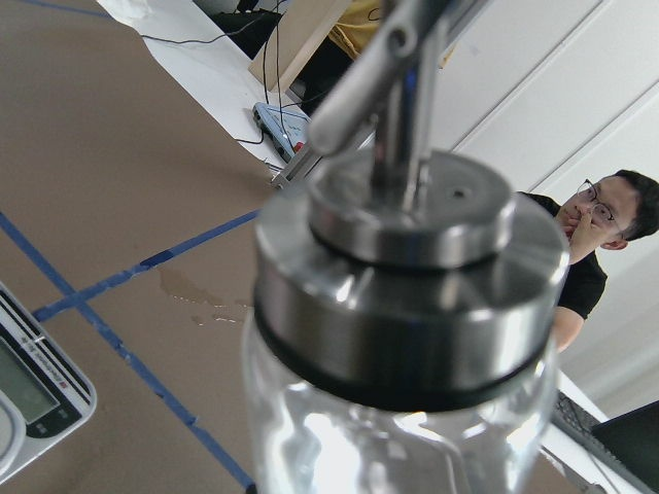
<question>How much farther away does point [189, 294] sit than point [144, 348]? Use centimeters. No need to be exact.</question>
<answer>7</answer>
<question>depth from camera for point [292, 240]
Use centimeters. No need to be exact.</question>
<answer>18</answer>
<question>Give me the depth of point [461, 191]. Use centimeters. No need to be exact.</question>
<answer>18</answer>
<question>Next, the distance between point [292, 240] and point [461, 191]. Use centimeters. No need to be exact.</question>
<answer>7</answer>
